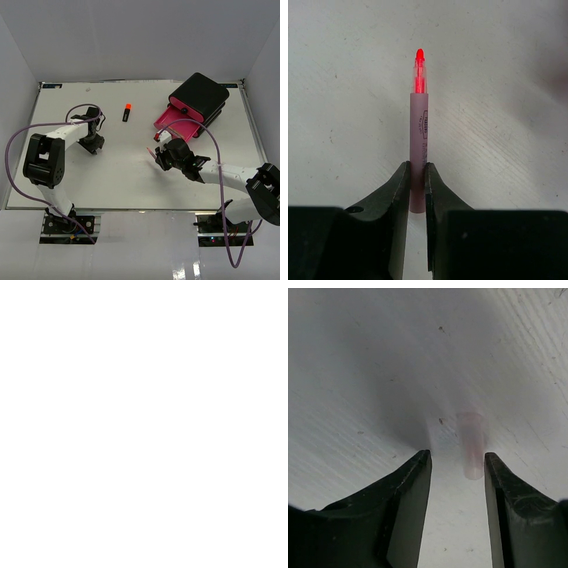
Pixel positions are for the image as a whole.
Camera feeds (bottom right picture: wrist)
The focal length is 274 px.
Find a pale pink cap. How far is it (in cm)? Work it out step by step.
Location: (471, 443)
Edges: (462, 446), (484, 444)
Apparent span = sqrt((484 - 462)^2 + (446 - 444)^2) = 22 px
Physical span ≈ 1.3 cm
Distance from the camera = focal length * physical span / apparent span = 274 * 1.3 / 22 = 16.2 cm
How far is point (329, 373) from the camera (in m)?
0.124
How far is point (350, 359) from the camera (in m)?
0.121
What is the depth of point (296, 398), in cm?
13.0
